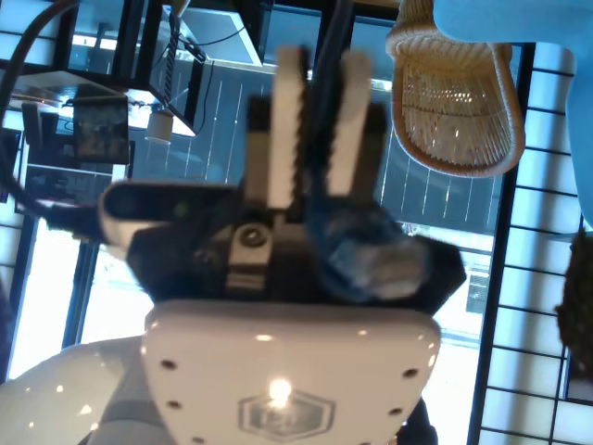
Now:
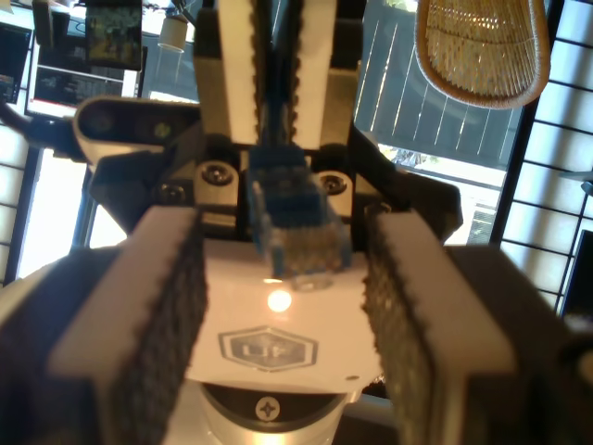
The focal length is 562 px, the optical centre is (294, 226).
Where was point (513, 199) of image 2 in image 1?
[505, 264]
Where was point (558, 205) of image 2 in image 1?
[549, 267]
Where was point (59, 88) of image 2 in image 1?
[49, 185]
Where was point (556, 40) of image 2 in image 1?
[528, 110]
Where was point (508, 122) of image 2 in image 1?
[491, 190]
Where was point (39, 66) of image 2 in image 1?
[29, 165]
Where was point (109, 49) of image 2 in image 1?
[97, 145]
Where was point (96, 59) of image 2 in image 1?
[85, 156]
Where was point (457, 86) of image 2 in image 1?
[437, 158]
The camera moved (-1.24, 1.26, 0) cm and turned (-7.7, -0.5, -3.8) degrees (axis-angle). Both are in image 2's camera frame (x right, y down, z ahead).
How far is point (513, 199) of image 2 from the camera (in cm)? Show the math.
In image 1: (505, 264)
Lens distortion: small
Without the rotation = (505, 264) rotated by (7.7, 0.5, 3.8) degrees = (510, 203)
Parallax in y = 203 − 199 = 4 px, too small to triangulate
Estimated depth ≈ 222.9 cm
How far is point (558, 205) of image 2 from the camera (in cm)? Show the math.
In image 1: (549, 267)
Lens distortion: small
Without the rotation = (549, 267) rotated by (7.7, 0.5, 3.8) degrees = (553, 208)
Parallax in x = 553 − 558 = -5 px, too small to triangulate
Estimated depth ≈ 216.9 cm
